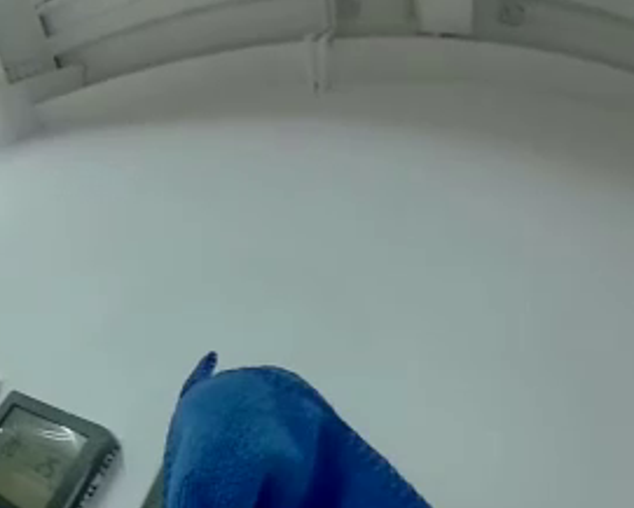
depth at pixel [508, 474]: 13.4 cm
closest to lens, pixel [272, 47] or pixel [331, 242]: Pixel [331, 242]
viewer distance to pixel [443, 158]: 49.3 cm
